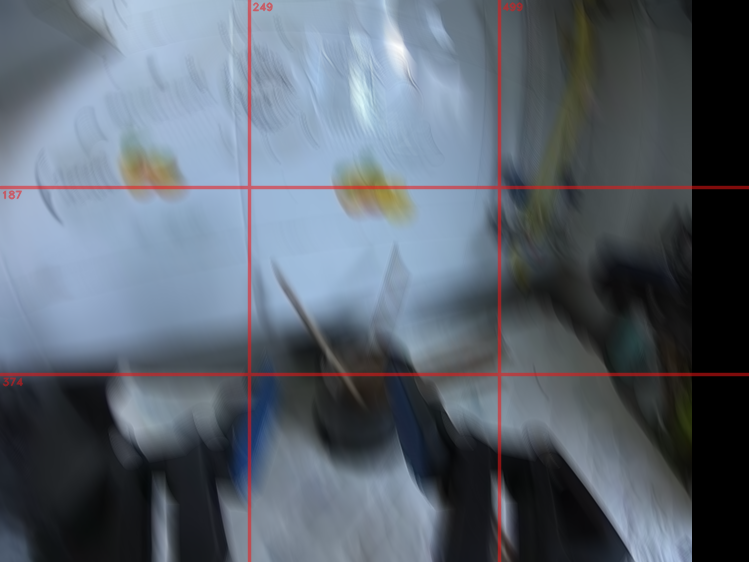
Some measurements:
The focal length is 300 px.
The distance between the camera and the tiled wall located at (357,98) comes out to 283 mm.
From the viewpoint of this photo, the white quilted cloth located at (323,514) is 252 mm away.
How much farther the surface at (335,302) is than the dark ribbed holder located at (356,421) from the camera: 116 mm.
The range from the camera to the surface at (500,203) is 429 mm.
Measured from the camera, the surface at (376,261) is 391 mm away.
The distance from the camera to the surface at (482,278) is 487 mm.
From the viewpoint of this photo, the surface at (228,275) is 322 mm away.
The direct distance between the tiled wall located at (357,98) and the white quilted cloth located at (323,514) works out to 450 mm.
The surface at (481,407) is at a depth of 382 mm.
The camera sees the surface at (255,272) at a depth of 333 mm.
